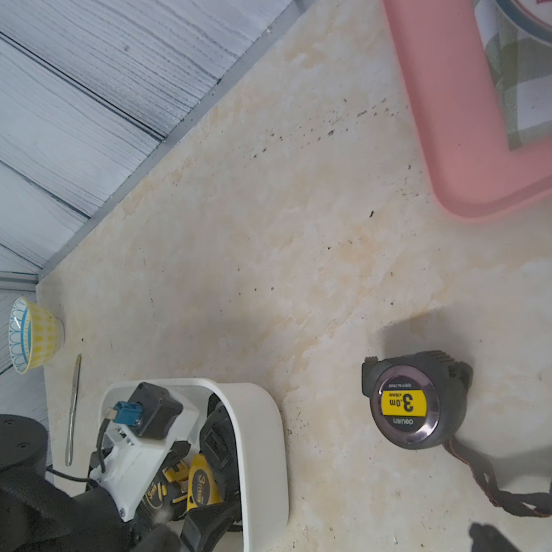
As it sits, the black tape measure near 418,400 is 3.9 centimeters tall.
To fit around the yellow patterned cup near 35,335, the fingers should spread 9.1 centimeters.
